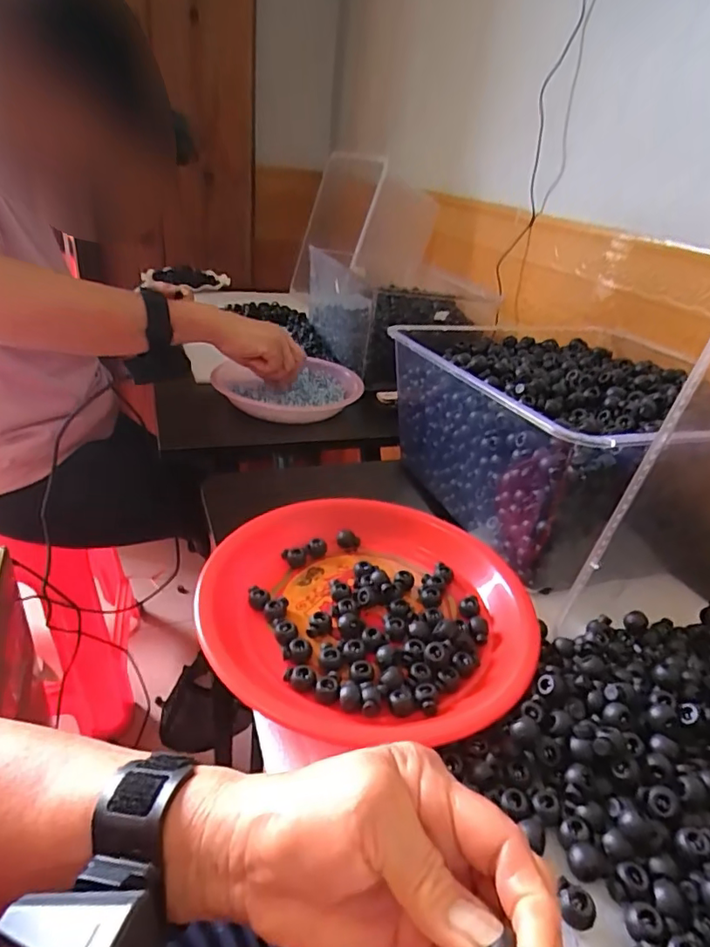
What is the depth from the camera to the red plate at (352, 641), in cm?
39.3
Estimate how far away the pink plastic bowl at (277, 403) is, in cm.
71.2
